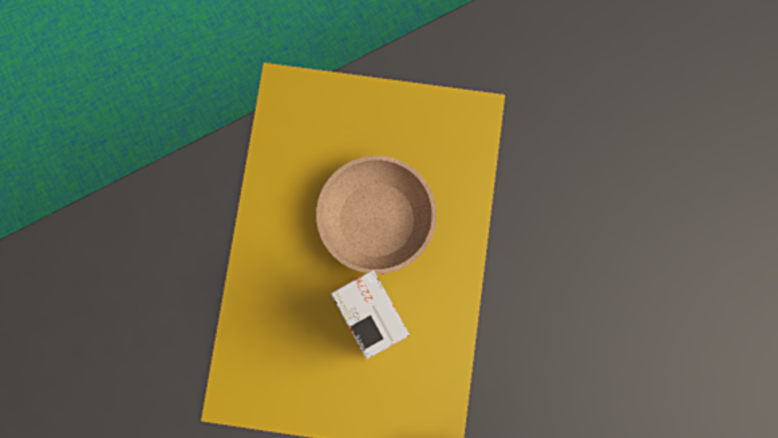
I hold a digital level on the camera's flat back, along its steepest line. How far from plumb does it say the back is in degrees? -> 80 degrees
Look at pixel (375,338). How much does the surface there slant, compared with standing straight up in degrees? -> 90 degrees
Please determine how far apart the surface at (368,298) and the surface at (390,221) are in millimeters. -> 140 mm
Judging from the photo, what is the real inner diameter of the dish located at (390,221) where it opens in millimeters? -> 111 mm
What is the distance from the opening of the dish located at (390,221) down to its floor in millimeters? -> 31 mm
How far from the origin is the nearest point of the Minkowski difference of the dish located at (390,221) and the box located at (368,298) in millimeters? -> 5 mm
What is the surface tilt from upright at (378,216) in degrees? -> 90 degrees
